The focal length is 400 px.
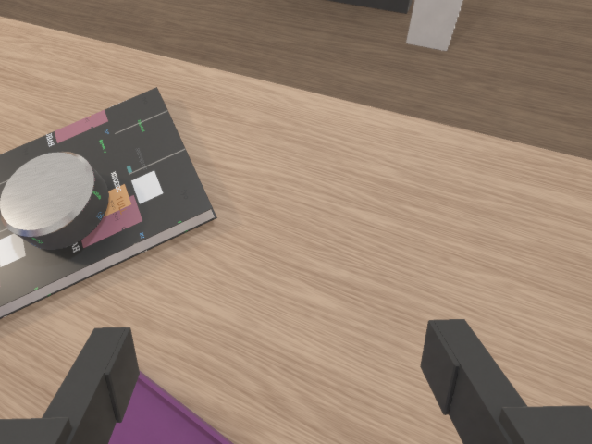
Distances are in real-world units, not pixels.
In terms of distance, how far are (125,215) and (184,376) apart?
0.149m

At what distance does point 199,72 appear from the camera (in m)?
0.453

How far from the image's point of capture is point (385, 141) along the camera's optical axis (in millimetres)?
391

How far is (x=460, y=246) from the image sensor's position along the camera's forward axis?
1.110 ft

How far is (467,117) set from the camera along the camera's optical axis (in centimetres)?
141.8

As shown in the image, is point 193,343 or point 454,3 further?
point 454,3

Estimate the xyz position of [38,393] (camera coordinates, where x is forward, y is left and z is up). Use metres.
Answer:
(0.304, 0.203, -0.136)

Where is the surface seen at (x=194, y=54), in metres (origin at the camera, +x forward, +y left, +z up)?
(1.671, 0.428, 0.707)

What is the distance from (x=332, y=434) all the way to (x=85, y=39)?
526mm

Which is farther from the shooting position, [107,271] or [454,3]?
[454,3]

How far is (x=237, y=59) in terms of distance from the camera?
163.6 cm

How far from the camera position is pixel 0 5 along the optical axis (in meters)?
1.955

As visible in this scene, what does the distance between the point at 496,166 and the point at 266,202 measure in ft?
0.674

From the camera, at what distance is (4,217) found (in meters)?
0.317

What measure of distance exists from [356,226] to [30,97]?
0.409 m

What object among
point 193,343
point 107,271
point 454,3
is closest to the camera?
point 193,343

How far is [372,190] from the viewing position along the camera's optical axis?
36.8 centimetres

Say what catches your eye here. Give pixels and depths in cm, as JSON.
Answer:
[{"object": "can", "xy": [54, 201], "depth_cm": 32.1}, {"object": "book", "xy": [129, 228], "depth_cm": 34.5}]
